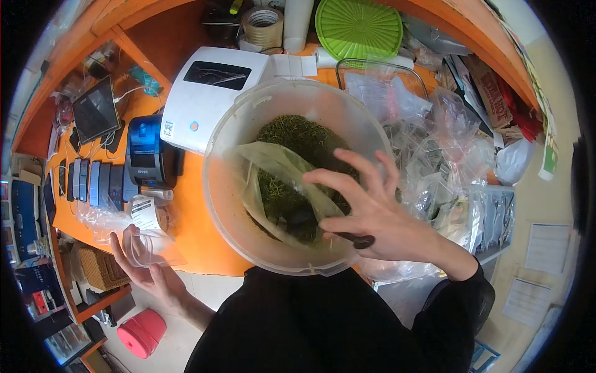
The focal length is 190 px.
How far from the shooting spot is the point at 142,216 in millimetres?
337

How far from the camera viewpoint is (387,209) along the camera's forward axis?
17.3cm

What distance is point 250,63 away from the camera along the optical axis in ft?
0.949

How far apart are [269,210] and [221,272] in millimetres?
260

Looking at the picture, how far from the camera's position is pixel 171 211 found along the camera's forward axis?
42.2cm

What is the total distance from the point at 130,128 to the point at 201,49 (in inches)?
10.02

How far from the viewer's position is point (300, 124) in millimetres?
331

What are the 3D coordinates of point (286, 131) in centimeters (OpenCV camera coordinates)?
(-1.3, -9.4, 32.9)

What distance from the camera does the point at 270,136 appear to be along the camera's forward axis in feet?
1.105

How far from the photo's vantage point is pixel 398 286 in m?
0.430

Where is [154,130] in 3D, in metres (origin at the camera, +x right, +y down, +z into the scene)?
(-0.313, -0.123, 0.334)

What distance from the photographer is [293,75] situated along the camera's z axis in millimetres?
460

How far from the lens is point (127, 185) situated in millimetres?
407

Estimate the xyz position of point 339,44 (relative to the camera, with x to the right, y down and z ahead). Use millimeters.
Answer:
(119, -364, 391)

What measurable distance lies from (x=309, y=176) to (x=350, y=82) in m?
0.381
